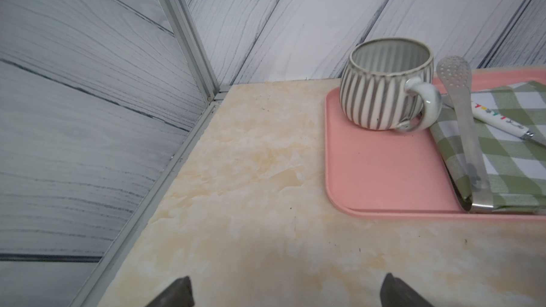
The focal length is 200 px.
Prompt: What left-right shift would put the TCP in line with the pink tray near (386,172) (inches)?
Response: right by 4.4 in

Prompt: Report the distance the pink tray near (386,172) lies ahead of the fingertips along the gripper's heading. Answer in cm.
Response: 12.9 cm

